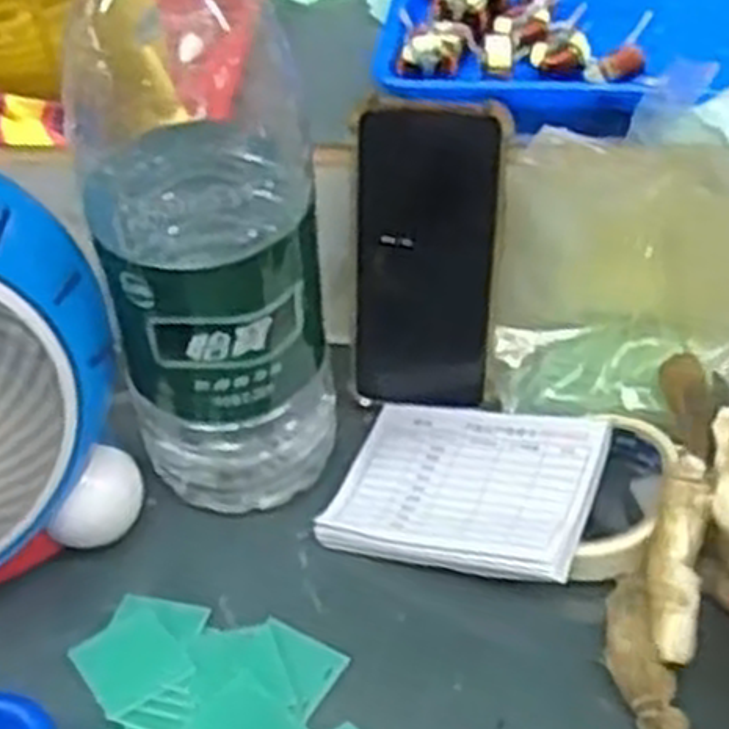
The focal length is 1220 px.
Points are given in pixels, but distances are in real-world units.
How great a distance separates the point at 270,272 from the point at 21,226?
109 mm

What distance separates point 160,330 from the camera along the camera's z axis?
55.8 centimetres

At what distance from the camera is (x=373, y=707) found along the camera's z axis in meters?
0.562

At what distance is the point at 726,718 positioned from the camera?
0.544 m

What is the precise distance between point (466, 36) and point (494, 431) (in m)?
0.375

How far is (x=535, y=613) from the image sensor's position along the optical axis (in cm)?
59.1

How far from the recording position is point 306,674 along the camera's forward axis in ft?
1.888

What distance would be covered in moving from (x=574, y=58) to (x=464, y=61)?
7.7cm

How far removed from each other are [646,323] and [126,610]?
31.2 cm

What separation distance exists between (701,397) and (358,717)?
237 millimetres

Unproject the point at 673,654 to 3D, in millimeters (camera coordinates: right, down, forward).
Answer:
(140, 131, 543)

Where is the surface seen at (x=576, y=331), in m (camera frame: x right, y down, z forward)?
(0.118, -0.017, 0.686)

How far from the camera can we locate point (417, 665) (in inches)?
22.80

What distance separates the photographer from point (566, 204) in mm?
625

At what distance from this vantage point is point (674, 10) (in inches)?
38.26

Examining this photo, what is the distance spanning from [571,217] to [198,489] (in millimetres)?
245

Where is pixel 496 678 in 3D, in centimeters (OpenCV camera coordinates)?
(6.3, 15.0, 57.1)

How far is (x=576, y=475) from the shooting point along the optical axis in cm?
61.2
